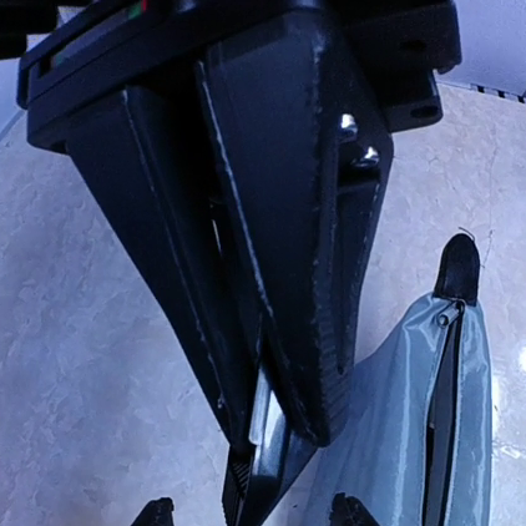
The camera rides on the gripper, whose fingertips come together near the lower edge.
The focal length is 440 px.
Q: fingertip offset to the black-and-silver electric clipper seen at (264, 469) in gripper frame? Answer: Right by 0.2 centimeters, then up by 1.7 centimeters, then forward by 0.0 centimeters.
